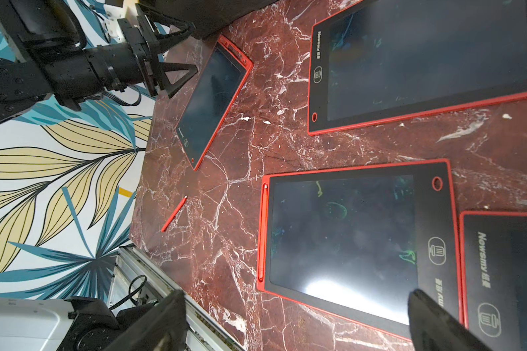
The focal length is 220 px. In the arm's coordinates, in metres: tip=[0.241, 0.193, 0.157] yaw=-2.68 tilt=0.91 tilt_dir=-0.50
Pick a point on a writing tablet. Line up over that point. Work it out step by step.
Writing tablet: pixel (211, 105)
Where the gripper would land: (388, 265)
Gap right in the picture: about -0.304 m
Gap up in the picture: about 0.252 m
Picture right, in the arm's axes = (cos(yaw), sin(yaw)) = (cos(-2.68), sin(-2.68)) = (-0.895, -0.445)
Picture up, in the arm's axes = (-sin(yaw), cos(yaw)) = (0.445, -0.895)
Move = gap right * picture right + gap up * picture up = -0.304 * (-0.895, -0.445) + 0.252 * (0.445, -0.895) = (0.384, -0.090) m
Goal = tip + move = (0.241, 0.193) + (0.384, -0.090) = (0.625, 0.103) m
Distance to move = sqrt(0.384^2 + (-0.090)^2) = 0.394 m
Lined up already (within 0.02 m)? 0.394 >= 0.02, so no
